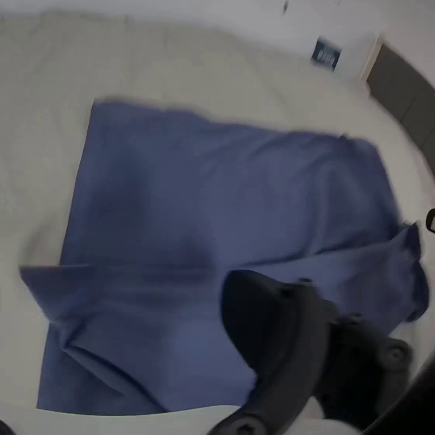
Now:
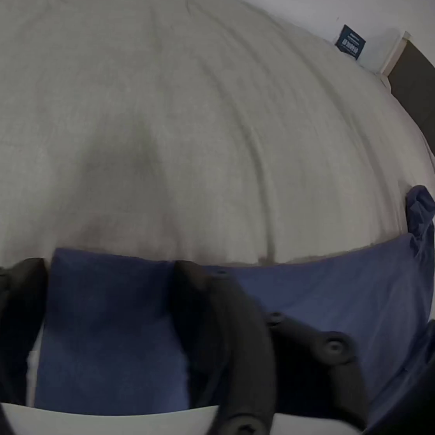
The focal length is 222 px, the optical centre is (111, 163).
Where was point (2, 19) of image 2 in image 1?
[19, 58]
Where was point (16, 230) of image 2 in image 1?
[40, 186]
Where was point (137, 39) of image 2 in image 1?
[118, 75]
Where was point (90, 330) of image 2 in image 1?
[81, 239]
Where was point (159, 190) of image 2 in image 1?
[123, 165]
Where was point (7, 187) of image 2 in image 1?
[35, 165]
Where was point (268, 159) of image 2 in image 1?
[201, 148]
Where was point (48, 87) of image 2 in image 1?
[58, 110]
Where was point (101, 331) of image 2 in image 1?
[88, 239]
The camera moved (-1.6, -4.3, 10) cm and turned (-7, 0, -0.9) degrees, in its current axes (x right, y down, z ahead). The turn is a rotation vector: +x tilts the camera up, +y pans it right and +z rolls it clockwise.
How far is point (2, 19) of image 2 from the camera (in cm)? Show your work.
Same point in image 1: (19, 58)
Lens distortion: too large to triangulate
Estimated depth ~ 27.8 cm
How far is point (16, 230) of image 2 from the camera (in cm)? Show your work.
Same point in image 1: (40, 186)
Lens distortion: too large to triangulate
Estimated depth ~ 11.8 cm
